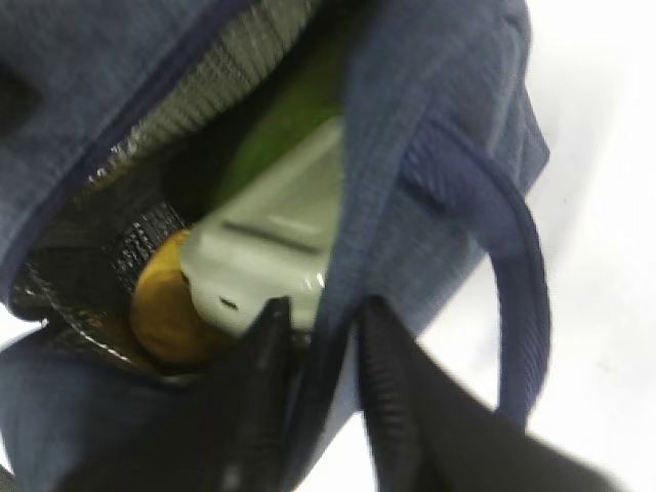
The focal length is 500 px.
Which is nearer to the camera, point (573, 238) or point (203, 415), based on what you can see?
point (203, 415)

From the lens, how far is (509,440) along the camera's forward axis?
0.066 metres

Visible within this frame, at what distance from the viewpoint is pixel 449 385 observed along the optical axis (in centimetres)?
8.1

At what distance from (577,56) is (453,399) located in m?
0.280

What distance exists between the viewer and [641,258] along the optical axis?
26.8 centimetres

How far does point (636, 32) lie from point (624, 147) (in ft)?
0.233

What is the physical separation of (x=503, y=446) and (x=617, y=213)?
0.822 feet

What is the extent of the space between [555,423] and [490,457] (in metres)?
0.234

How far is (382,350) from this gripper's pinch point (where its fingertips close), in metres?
0.031

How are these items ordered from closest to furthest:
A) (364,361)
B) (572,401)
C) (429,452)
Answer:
(429,452) → (364,361) → (572,401)

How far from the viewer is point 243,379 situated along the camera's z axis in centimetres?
8.2

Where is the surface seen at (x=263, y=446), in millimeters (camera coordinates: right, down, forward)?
(-9, 28, 65)

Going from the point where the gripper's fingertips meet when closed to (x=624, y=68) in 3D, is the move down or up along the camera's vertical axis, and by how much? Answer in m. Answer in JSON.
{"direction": "up", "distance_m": 0.116}

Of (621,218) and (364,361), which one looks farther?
(621,218)

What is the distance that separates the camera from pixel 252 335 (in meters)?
0.097

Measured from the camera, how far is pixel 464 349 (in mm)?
277

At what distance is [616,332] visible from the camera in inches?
10.38

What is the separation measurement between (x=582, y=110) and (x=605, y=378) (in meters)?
0.147

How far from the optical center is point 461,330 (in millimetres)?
279

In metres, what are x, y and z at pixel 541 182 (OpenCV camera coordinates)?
(0.119, -0.025, 0.285)

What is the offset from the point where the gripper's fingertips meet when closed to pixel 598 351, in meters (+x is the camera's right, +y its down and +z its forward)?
(0.140, 0.039, 0.143)

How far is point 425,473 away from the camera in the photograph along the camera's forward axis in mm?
59

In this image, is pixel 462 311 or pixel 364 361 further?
pixel 462 311

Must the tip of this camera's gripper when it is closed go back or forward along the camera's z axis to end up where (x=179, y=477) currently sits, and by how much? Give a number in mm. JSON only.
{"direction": "back", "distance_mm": 63}

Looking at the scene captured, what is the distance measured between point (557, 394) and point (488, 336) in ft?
0.143

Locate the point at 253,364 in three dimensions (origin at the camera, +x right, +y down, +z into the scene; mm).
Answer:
(-13, 24, 87)

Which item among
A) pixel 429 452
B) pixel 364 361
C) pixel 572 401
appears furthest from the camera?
pixel 572 401
